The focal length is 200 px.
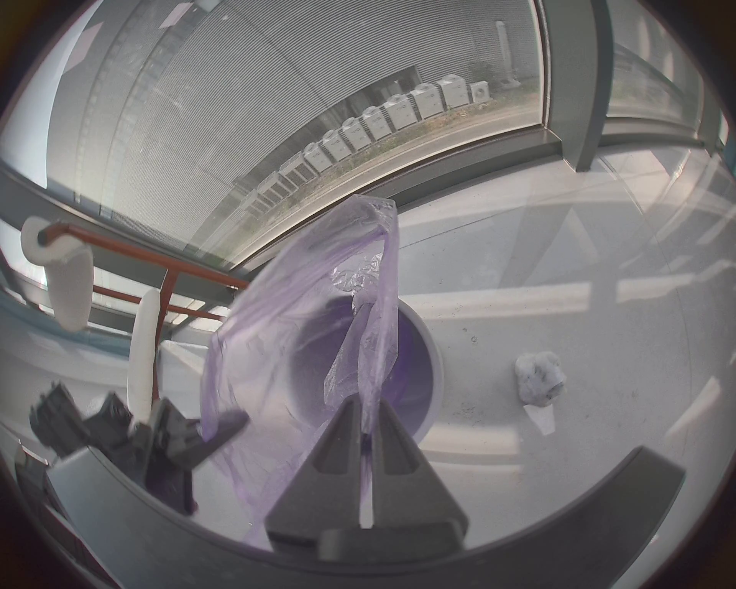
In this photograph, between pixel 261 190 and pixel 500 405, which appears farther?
pixel 261 190

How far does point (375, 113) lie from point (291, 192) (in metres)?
0.325

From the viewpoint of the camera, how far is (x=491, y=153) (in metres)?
0.404

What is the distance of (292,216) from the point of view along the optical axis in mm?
638

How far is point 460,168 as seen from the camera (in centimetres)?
43.8

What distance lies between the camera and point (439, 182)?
0.480 metres

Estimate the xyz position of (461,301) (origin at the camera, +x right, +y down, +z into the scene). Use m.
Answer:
(0.210, 0.016, 0.413)

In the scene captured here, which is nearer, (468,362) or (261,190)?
(468,362)

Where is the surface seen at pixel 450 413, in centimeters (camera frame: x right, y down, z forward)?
(17.5, 24.8, 35.6)

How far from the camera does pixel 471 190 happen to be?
18.19 inches

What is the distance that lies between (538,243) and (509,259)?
0.085 meters

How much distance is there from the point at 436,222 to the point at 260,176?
1.636ft

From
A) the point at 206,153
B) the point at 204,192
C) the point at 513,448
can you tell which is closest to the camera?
the point at 513,448

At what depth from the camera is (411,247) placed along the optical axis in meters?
0.505

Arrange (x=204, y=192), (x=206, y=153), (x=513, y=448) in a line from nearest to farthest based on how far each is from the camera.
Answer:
1. (x=513, y=448)
2. (x=206, y=153)
3. (x=204, y=192)

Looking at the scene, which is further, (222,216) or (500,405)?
(222,216)

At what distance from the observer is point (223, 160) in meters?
0.390

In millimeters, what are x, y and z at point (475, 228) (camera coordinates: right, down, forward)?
(267, -160, 437)

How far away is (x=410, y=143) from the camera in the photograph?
1.472ft

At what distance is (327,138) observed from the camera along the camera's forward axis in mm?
412

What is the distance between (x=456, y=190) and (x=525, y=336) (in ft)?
1.327

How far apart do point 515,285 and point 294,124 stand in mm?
612

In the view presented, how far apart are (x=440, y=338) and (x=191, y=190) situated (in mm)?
788
